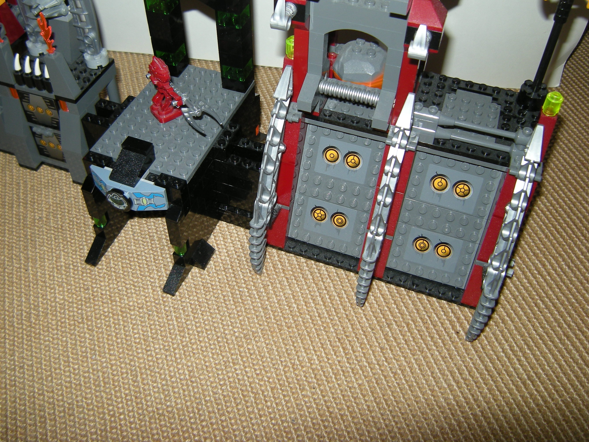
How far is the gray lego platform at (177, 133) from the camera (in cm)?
36.1
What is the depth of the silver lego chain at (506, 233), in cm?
29.6
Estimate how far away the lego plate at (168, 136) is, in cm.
36.1
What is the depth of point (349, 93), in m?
0.303
